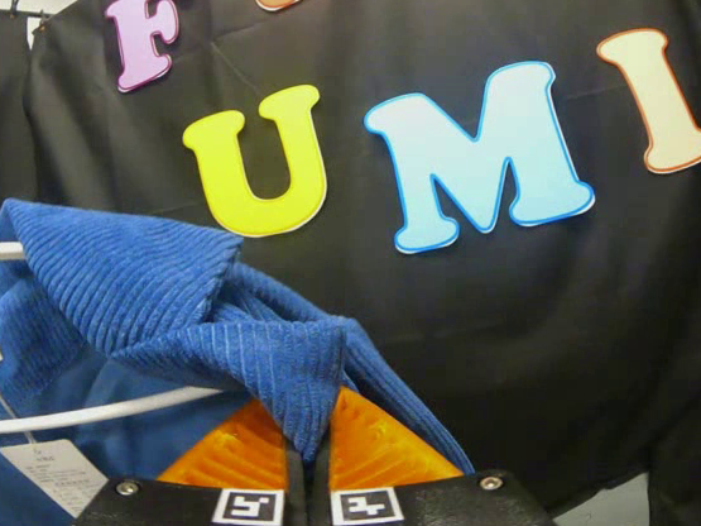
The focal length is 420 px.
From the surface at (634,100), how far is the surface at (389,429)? 73.9 centimeters
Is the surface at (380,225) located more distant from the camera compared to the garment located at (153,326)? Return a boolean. true
